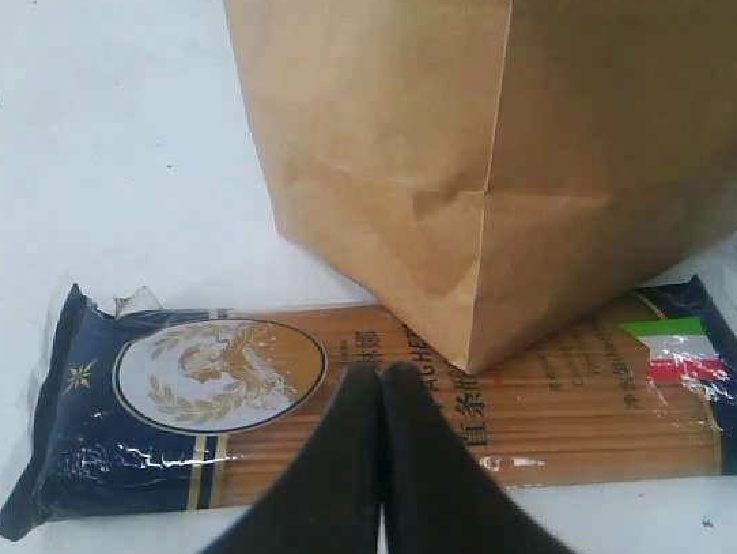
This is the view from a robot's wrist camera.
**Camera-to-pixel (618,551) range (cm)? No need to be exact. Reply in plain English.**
Relative to the camera, pixel (618,551) sits at a depth of 24 cm.

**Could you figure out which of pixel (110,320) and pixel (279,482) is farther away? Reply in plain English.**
When pixel (110,320) and pixel (279,482) are compared by camera distance, the farther is pixel (110,320).

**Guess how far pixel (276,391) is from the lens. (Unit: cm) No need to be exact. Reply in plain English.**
In this image, the depth of pixel (276,391) is roughly 25 cm.

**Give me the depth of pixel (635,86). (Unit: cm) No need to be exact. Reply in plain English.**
Relative to the camera, pixel (635,86) sits at a depth of 22 cm.

